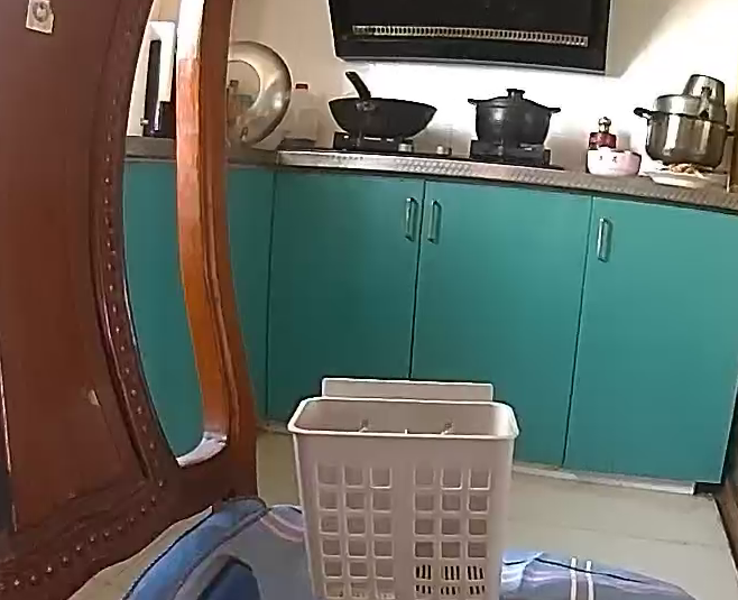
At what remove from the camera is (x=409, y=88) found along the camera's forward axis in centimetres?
218.7

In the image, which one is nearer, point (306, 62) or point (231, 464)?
point (231, 464)

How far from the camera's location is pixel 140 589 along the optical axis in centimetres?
45.1

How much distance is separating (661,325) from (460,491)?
1323 millimetres

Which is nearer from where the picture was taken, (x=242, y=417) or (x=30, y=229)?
(x=30, y=229)

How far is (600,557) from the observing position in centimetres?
132.0

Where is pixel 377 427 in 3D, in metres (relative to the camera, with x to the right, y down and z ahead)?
(0.005, 0.089, 0.480)

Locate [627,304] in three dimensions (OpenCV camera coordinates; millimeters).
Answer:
(622, 6, 1588)

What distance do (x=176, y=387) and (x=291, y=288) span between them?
0.479 metres

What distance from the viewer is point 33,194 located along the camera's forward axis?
388 millimetres

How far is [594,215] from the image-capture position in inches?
62.44

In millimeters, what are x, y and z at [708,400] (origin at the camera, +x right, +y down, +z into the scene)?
(834, 247, 1549)

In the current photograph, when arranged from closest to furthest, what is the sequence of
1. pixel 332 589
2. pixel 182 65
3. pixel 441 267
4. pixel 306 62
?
pixel 332 589
pixel 182 65
pixel 441 267
pixel 306 62

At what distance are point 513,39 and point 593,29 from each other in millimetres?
250

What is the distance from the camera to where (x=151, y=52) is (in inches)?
54.41

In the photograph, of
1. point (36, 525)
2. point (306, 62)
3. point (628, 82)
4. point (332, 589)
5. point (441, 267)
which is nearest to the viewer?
point (36, 525)

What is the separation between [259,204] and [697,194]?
43.42 inches

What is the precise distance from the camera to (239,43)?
1.925 m

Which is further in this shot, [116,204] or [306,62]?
[306,62]

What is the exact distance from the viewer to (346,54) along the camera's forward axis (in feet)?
7.281

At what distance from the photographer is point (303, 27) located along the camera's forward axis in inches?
89.43

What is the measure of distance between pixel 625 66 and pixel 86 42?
192.1 cm

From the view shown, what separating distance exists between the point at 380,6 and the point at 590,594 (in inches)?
78.42
